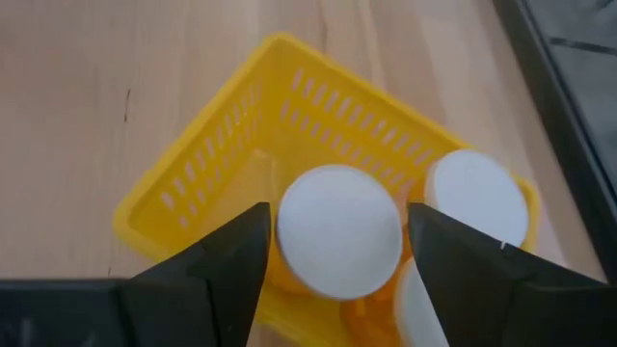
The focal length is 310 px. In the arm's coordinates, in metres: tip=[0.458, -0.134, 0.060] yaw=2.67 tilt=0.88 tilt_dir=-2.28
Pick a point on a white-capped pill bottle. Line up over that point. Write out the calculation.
White-capped pill bottle: at (338, 231)
Going straight down, the gripper lands at: (336, 225)
Offset right in the image ≈ -0.001 m
Offset up in the image ≈ -0.004 m
Image right, in the arm's axes = (cos(yaw), sin(yaw)) = (cos(2.67), sin(2.67)) = (-0.891, 0.454)
Image up, in the arm's axes = (-sin(yaw), cos(yaw)) = (-0.454, -0.891)
Move = offset right × image right + offset up × image up = -0.001 × (-0.891, 0.454) + (-0.004) × (-0.454, -0.891) = (0.003, 0.003) m
New position = tip + move = (0.458, -0.134) + (0.003, 0.003) = (0.461, -0.131) m
Distance to move = √(0.003² + 0.003²) = 0.004 m
Lined up to begin with (within 0.02 m)? 0.004 < 0.02, so yes
